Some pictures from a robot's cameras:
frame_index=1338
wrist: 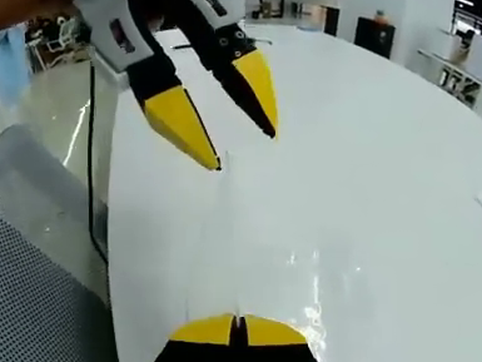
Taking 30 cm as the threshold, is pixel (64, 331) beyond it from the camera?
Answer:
No
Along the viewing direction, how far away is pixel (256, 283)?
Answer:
Maybe 24.4 cm.
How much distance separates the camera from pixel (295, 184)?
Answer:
About 35.4 cm from the camera.
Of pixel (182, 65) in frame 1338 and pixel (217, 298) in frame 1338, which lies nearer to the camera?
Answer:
The nearer one is pixel (217, 298) in frame 1338.
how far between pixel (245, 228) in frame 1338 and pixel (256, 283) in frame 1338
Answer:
7.1 cm
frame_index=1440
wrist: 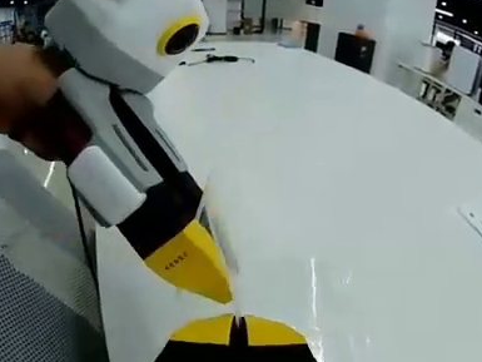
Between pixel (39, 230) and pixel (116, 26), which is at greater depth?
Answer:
Farther: pixel (39, 230)
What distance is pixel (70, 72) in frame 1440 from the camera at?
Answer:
Looks like 8.9 cm.
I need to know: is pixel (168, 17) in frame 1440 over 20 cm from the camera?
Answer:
No
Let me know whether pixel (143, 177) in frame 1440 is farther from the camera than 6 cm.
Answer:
Yes
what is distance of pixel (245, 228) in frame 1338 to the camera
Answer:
About 29.7 cm from the camera.
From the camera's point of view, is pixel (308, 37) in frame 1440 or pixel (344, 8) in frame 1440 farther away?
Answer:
It would be pixel (308, 37) in frame 1440.
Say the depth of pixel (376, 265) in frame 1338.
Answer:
Pixel (376, 265) in frame 1338 sits about 25.6 cm away.
